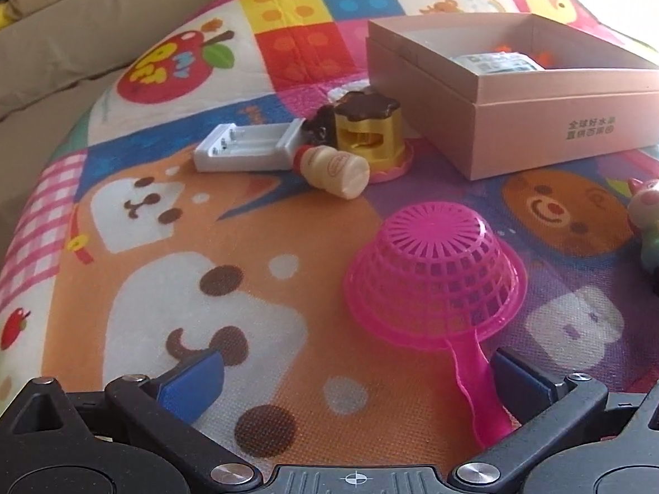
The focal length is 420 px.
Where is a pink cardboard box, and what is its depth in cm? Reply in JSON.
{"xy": [596, 97], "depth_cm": 23.1}
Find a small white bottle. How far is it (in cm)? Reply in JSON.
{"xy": [342, 173], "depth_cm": 23.3}
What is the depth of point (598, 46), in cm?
30.5
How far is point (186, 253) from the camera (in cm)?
22.1
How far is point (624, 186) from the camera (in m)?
0.239
